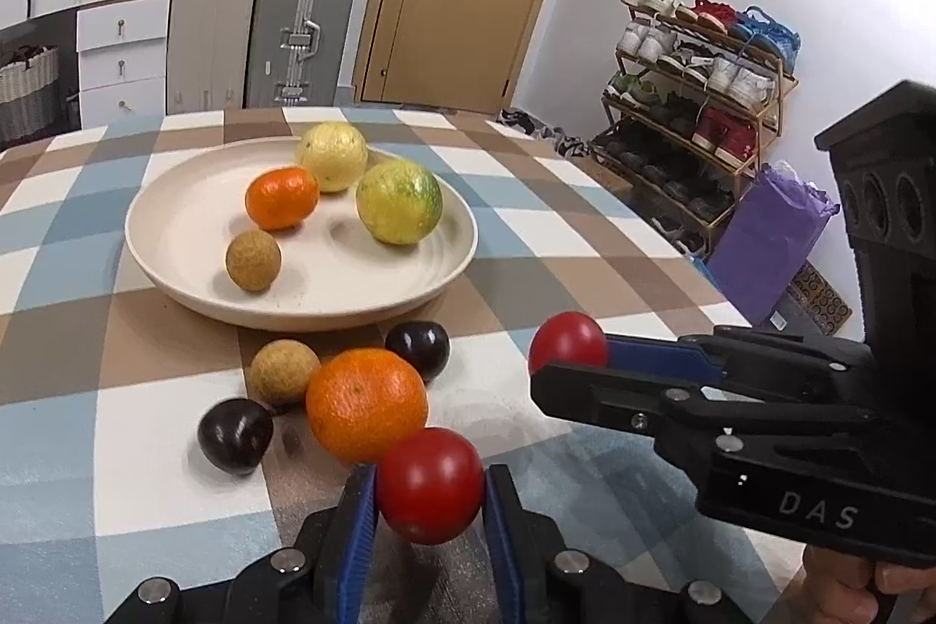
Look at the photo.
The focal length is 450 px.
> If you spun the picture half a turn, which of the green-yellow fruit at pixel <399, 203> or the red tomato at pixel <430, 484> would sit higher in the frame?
The red tomato
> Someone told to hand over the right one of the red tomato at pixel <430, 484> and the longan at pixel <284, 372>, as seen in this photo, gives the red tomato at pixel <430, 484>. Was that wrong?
No
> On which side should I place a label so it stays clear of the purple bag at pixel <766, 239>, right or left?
Left
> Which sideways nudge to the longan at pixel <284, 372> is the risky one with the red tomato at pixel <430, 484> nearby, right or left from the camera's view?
Right
